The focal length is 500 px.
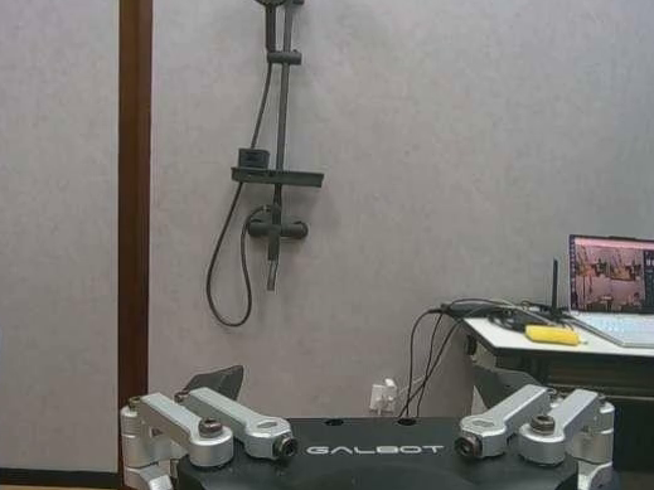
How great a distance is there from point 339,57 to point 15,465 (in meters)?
1.768

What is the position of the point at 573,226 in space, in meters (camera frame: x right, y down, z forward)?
(0.819, -0.062, 1.631)

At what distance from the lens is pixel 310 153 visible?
161.4 cm

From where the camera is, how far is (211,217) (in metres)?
1.627

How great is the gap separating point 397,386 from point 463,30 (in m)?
1.181

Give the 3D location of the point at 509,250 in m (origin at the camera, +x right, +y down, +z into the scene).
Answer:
(0.610, 0.017, 1.645)

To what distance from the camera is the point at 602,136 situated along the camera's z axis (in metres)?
1.614

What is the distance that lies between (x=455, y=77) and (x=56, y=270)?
4.737 ft

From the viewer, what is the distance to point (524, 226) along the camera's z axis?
5.376ft

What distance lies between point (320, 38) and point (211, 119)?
430 mm

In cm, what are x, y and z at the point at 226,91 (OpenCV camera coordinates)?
(-31.9, -48.8, 159.5)

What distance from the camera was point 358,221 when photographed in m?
1.633

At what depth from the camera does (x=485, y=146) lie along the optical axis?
1615 millimetres

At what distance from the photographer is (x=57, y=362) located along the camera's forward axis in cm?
166.5

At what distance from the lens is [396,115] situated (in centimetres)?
160.5

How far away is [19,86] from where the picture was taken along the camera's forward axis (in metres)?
1.591

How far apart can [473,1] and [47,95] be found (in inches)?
54.33

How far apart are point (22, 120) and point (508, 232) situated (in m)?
1.615
